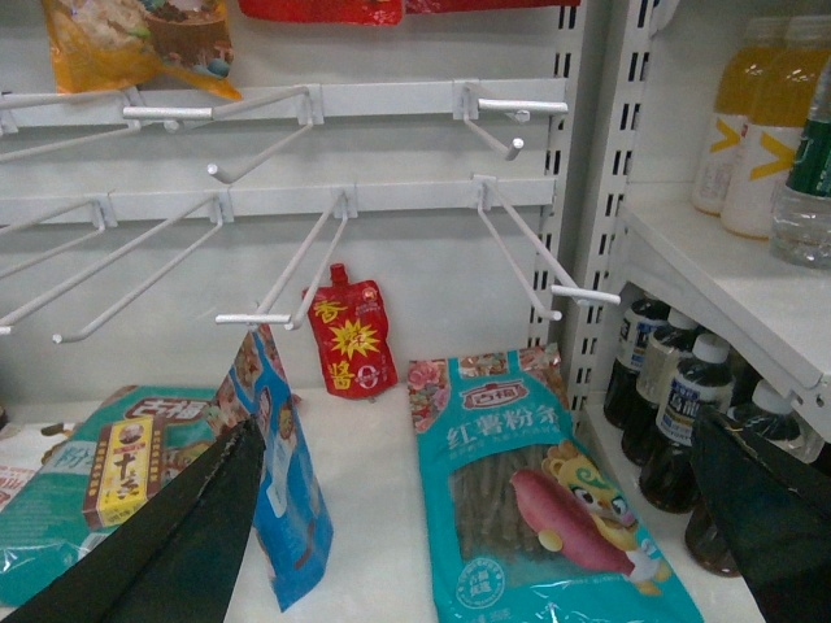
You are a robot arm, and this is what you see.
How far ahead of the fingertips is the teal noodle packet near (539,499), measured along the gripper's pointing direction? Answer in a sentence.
To be level with the teal noodle packet near (539,499), the gripper must still advance 245 millimetres.

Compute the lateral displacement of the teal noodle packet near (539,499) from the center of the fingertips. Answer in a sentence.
To be in line with the teal noodle packet near (539,499), the fingertips should slide 94 millimetres to the right.

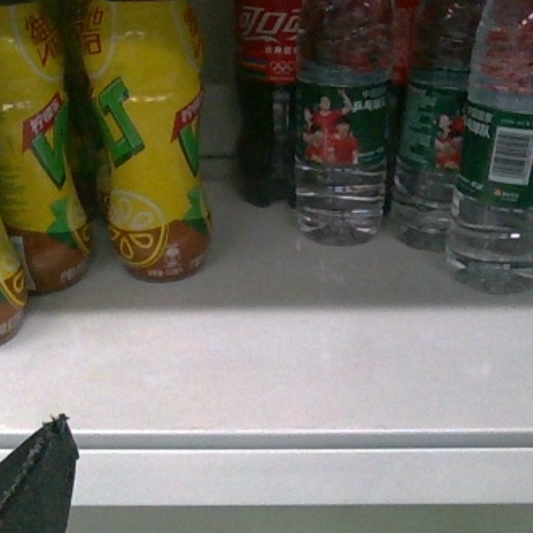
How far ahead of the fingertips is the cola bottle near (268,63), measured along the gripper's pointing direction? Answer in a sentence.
To be level with the cola bottle near (268,63), the gripper must still advance 405 millimetres.

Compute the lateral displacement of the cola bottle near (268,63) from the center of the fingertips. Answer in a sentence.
To be in line with the cola bottle near (268,63), the fingertips should slide 13 millimetres to the left.

